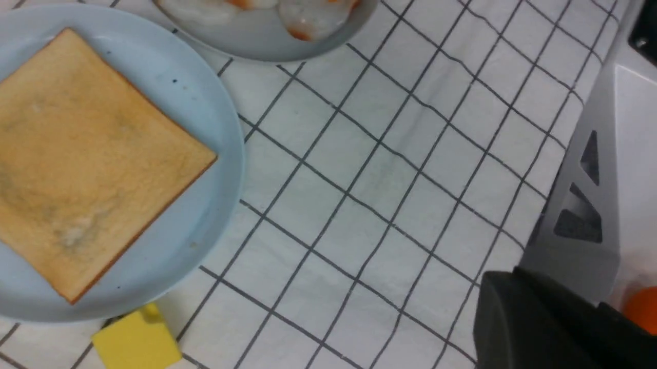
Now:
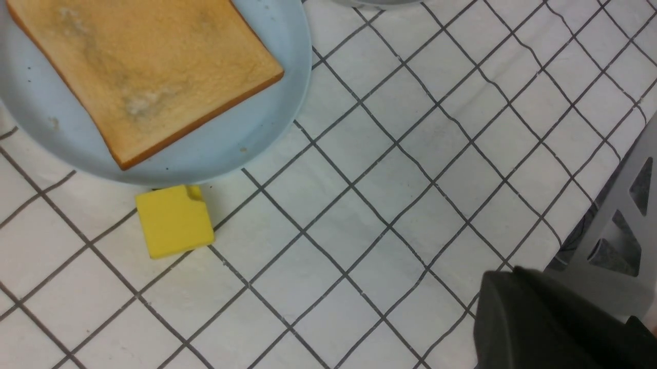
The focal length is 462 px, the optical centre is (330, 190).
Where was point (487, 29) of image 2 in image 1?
[414, 51]
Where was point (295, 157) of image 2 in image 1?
[248, 236]
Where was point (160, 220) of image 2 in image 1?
[123, 355]
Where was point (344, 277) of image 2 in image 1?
[321, 346]
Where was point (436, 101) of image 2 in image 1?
[377, 139]
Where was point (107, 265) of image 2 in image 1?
out of view
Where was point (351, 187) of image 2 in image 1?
[311, 251]
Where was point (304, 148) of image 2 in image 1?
[255, 224]
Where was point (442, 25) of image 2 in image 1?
[368, 59]
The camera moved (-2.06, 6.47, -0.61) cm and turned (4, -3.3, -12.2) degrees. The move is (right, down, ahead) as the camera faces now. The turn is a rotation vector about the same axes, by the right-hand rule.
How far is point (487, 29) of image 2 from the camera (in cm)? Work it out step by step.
In image 1: (414, 51)
Lens distortion: small
Corrected for the turn = (414, 51) rotated by (-4, 3.3, 12.2) degrees = (464, 107)
Disparity in y = 107 - 29 = 78 px
Pixels from centre = 107 - 190 = -83 px
Depth = (focal length * move down - pixels from centre * move ahead) / disparity = (462 * 6.47 - (-83) * (-0.61)) / 78 = (2989.14 - 50.63) / 78 = 2938.51 / 78 = 37.7 cm
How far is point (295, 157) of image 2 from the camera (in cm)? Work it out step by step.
In image 1: (248, 236)
Lens distortion: small
Corrected for the turn = (248, 236) rotated by (-4, 3.3, 12.2) degrees = (263, 252)
Disparity in y = 252 - 157 = 95 px
Pixels from centre = 252 - 190 = 62 px
Depth = (focal length * move down - pixels from centre * move ahead) / disparity = (462 * 6.47 - 62 * (-0.61)) / 95 = (2989.14 - (-37.82)) / 95 = 3026.96 / 95 = 31.9 cm
